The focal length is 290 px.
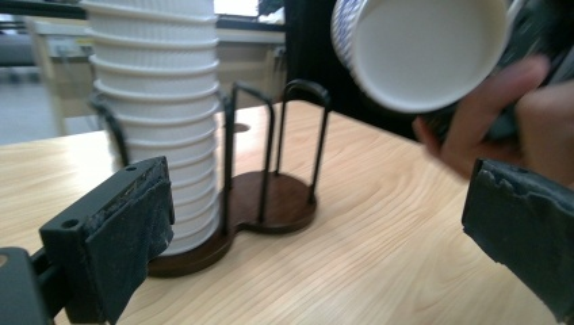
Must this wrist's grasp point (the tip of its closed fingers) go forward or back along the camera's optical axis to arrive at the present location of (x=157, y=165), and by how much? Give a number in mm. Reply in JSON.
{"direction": "back", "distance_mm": 32}

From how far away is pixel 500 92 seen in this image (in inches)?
5.76

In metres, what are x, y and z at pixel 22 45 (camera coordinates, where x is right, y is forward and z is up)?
(-2.303, 2.543, 1.023)

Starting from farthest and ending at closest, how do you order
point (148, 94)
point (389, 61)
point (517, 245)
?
point (148, 94), point (389, 61), point (517, 245)

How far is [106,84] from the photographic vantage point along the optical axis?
17.8cm

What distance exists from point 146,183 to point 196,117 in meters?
0.13

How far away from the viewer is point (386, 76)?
0.14 meters

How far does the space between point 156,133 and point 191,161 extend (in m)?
0.03

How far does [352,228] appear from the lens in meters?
0.30

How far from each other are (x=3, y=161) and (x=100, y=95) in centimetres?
27.5

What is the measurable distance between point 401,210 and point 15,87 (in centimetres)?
355.2

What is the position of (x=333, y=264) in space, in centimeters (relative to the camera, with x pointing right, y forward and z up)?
(4.1, 25.5, -8.9)

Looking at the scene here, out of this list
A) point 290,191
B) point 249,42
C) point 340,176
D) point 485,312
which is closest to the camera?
point 485,312

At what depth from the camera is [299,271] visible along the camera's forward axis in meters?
0.25

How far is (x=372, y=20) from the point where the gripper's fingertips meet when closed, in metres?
0.07

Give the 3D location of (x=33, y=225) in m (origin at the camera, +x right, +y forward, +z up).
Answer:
(-0.226, 0.260, -0.056)

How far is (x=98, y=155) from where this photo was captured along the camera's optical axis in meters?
0.39

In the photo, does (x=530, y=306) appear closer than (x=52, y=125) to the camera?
Yes

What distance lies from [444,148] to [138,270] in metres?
0.17

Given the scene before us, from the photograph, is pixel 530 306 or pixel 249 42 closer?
pixel 530 306

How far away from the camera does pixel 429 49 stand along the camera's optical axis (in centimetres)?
13.4

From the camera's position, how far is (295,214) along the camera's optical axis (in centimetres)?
29.6

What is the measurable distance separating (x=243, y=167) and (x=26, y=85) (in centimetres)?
342.1

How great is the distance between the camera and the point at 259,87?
198.2cm

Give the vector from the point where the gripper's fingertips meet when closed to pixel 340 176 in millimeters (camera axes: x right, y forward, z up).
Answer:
(63, 291, -17)

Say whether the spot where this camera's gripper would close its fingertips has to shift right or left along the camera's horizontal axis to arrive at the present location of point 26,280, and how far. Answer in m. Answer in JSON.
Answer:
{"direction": "left", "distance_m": 0.052}

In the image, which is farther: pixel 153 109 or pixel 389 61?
pixel 153 109
